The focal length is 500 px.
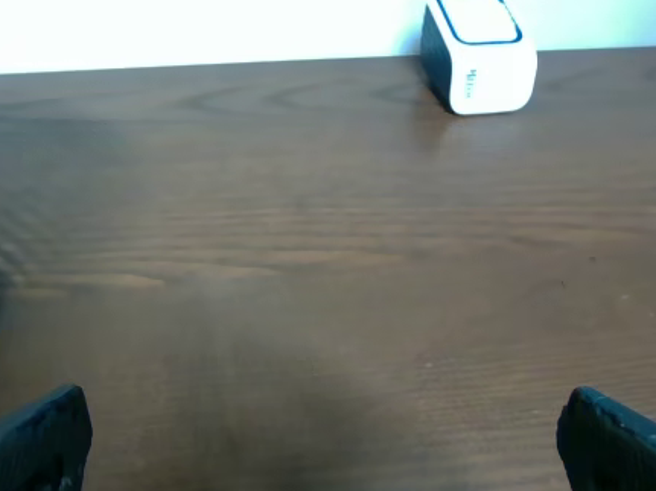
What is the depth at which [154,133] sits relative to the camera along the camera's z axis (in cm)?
43.7

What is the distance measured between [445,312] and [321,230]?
104 mm

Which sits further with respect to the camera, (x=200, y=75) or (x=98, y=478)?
(x=200, y=75)

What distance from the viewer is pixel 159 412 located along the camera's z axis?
0.242 meters

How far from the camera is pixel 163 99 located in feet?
1.589

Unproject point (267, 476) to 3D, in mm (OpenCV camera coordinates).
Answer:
(-28, 104, 222)

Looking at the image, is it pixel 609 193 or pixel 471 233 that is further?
pixel 609 193

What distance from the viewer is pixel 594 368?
272 millimetres

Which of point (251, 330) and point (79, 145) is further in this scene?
point (79, 145)

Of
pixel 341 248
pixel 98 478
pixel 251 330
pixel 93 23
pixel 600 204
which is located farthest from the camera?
pixel 93 23

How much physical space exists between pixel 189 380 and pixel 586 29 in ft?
2.097

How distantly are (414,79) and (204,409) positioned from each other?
42.5cm

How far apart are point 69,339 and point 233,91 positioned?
317 mm

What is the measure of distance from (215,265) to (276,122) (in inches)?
7.52

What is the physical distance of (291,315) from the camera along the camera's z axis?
0.292 meters

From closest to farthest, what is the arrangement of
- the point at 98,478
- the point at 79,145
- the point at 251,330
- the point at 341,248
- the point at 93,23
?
the point at 98,478 < the point at 251,330 < the point at 341,248 < the point at 79,145 < the point at 93,23

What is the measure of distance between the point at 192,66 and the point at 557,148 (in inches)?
15.27

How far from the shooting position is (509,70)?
0.456 metres

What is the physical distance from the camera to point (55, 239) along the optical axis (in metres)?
0.332

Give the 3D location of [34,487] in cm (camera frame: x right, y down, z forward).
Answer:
(-4.9, 4.1, 8.2)

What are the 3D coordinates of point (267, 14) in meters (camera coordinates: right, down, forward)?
(-0.067, -0.252, 0.533)

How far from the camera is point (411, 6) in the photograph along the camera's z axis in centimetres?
55.8

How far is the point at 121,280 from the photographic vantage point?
1.003 feet
